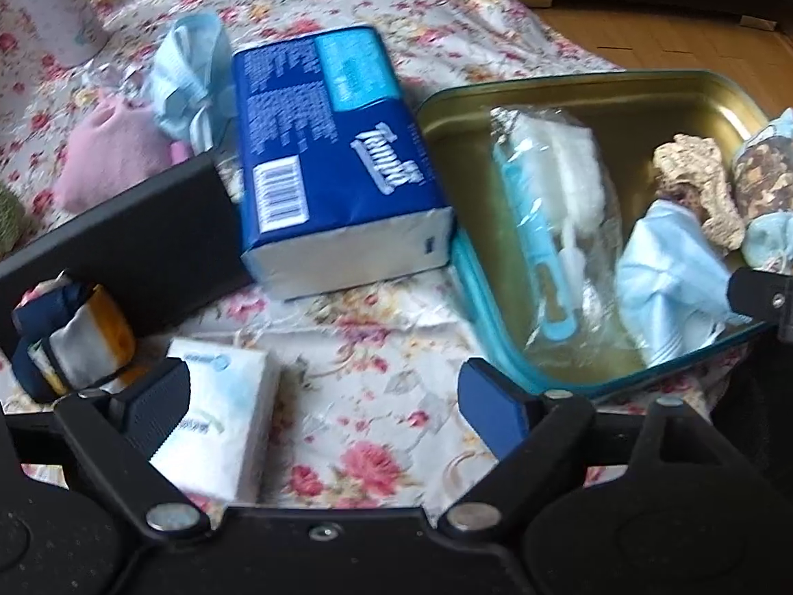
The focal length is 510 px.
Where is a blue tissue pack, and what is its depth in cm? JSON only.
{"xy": [328, 150], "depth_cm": 25.5}
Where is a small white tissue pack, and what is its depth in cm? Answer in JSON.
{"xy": [218, 417], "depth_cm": 22.0}
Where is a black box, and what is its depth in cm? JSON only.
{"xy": [129, 253], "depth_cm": 25.9}
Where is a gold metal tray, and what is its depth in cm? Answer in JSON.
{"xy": [622, 102], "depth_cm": 33.8}
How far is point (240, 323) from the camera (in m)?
0.278
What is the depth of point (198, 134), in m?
0.304
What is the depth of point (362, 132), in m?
0.258
